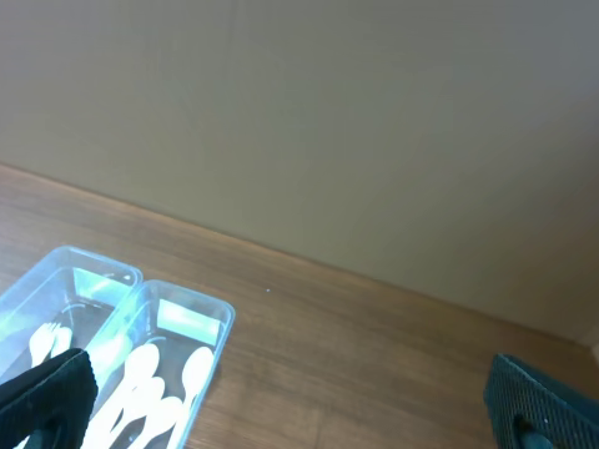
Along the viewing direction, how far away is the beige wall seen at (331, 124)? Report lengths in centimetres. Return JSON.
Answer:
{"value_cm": 59.8}
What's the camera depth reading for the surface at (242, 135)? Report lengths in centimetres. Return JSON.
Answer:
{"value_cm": 64.0}
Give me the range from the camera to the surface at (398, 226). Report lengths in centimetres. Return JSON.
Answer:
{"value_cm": 68.9}
